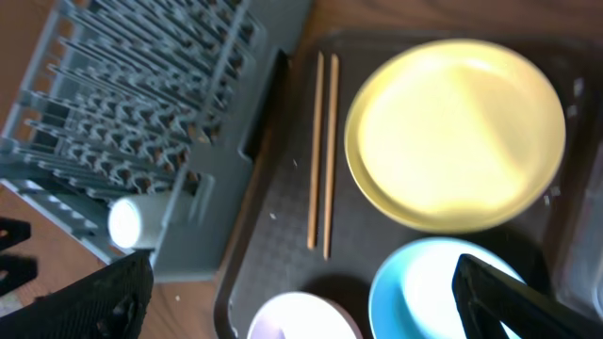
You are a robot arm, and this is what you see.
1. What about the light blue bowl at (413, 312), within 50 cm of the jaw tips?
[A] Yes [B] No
A
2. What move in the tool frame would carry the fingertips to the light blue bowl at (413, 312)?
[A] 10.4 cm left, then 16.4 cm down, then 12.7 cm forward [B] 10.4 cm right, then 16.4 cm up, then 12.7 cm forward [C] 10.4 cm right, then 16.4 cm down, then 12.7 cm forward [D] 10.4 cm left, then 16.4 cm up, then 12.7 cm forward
C
